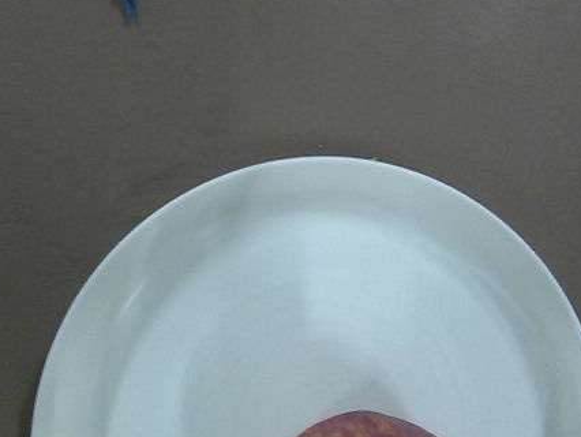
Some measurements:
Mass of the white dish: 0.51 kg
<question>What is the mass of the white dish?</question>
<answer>The white dish has a mass of 0.51 kg.</answer>
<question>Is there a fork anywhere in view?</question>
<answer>No, there isn't.</answer>
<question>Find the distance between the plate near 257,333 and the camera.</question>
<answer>Estimated at 21.4 cm.</answer>
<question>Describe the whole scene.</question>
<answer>A round white plate sits on a plain brownish-grey surface, partly cut off by the frame. At the bottom edge, the top of a rounded reddish object with yellowish speckles shows on the plate. A small blue item pokes in at the top left.</answer>
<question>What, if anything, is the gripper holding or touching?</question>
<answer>No gripper can be seen in the photo, and nothing appears to be held.</answer>
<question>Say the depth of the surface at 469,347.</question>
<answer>That's 21.7 cm.</answer>
